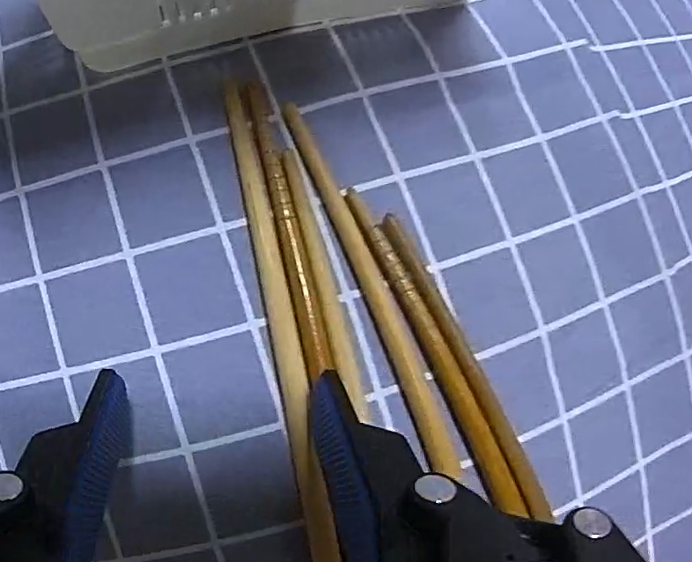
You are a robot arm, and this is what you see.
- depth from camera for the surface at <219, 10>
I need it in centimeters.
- The depth is 13.2 centimeters.
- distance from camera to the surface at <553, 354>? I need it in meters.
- 0.154 meters from the camera.
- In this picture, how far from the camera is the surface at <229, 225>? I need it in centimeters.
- Around 14.4 centimeters.
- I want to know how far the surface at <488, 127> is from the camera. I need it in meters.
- Roughly 0.162 meters.
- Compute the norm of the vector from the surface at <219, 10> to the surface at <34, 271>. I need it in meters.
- 0.090 meters
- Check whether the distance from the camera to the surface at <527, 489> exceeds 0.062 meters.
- Yes
